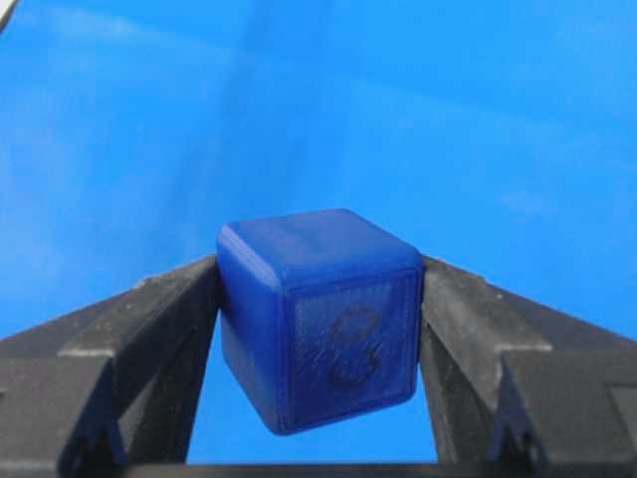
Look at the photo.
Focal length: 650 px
How much is the distance from point (481, 301) to the block located at (320, 319), in cm? Roughly is fine. Just the number.
Answer:
3
Estimate the camera's range to the block located at (320, 319). I need it in cm. Roughly is fine. Just the number.
Answer:
13
Camera-to-point (251, 190) range, in cm? Roughly is fine. Just the number.
Answer:
38
